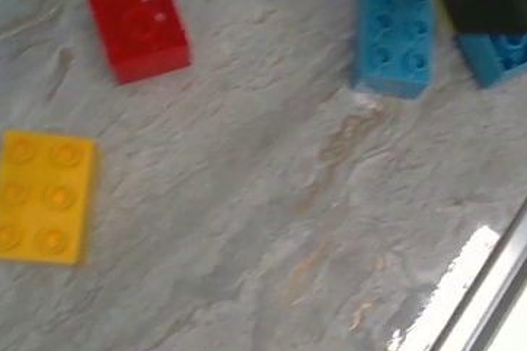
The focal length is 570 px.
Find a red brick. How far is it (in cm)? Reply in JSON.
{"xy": [140, 29], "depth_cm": 22.4}
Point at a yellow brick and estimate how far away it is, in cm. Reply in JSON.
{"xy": [40, 195], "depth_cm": 20.7}
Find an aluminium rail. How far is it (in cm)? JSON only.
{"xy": [526, 338], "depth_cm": 25.8}
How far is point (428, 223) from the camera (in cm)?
25.8
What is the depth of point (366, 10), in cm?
25.1
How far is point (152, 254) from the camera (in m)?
0.23
